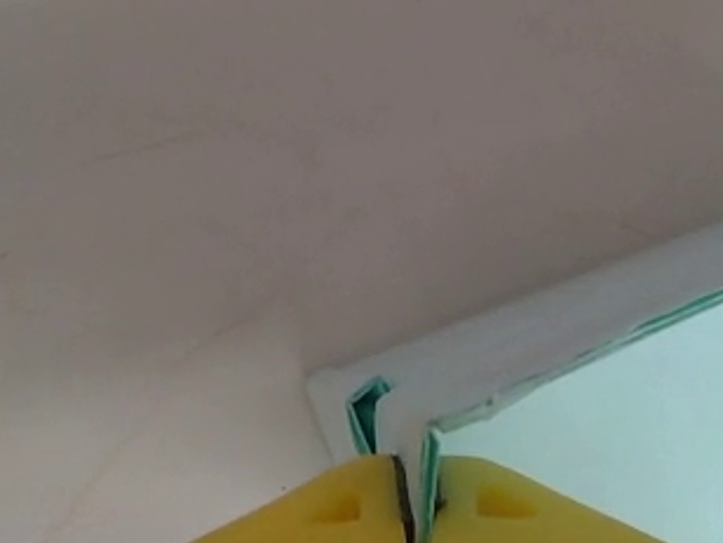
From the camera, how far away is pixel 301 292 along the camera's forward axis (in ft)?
0.708

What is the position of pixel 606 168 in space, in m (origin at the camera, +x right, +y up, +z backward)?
(0.064, 0.027, -0.236)

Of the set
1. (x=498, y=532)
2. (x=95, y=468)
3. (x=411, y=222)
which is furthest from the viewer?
(x=411, y=222)

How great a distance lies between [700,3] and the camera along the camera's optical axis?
0.816ft

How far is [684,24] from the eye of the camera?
0.247m

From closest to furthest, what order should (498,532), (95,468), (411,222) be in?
(498,532), (95,468), (411,222)

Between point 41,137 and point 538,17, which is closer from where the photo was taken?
point 41,137

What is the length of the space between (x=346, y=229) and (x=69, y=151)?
2.57 inches

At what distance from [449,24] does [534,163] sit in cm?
4.2

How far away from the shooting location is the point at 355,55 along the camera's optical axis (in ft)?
0.743

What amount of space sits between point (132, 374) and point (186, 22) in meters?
0.083

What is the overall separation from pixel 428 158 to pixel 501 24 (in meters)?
0.043

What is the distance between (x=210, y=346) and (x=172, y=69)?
6.5cm

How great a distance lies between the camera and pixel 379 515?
0.081 meters

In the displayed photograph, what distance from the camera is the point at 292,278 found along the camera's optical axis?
0.707 ft

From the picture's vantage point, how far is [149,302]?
20.9cm

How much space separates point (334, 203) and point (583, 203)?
0.064 m

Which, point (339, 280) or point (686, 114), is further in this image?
point (686, 114)

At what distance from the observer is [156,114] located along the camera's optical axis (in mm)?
215

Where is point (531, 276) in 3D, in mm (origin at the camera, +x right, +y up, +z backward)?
(42, -1, -227)

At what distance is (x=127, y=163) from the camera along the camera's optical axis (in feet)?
0.695

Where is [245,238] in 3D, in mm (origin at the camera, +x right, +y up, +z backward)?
(-27, 8, -215)

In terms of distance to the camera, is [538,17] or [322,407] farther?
[538,17]
